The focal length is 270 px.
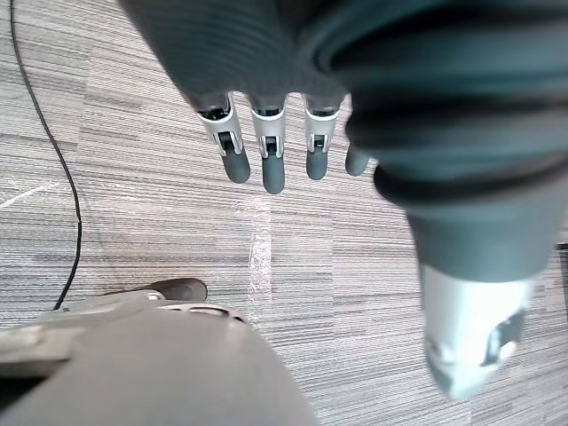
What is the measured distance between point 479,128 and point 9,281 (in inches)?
24.75

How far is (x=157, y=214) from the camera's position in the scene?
514 millimetres

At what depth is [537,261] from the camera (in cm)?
6.3

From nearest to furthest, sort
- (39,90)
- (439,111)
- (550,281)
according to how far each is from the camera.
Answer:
1. (439,111)
2. (39,90)
3. (550,281)

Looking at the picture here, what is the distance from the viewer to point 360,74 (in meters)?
0.057

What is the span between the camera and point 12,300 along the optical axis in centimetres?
42.7

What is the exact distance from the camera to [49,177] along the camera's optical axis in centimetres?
45.8

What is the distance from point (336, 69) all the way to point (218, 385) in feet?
0.368

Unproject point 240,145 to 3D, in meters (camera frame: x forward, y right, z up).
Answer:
(0.146, -0.028, 0.040)

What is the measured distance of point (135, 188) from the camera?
0.504 metres

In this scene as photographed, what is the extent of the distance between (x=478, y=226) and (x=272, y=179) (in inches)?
4.92

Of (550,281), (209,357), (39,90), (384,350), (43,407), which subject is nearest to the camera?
(43,407)

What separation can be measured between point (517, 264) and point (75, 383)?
0.133 meters

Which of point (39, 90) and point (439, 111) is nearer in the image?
point (439, 111)

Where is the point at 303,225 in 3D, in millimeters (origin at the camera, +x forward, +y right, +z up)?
(632, 29, -13)

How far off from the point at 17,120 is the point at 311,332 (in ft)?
2.231

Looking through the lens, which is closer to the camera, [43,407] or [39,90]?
[43,407]

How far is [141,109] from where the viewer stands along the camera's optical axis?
1.712 feet

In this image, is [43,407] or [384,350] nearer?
[43,407]

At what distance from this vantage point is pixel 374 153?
67 mm

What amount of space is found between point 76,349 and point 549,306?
55.77 inches

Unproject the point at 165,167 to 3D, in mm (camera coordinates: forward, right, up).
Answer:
(528, -248, 104)

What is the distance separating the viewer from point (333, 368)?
625mm
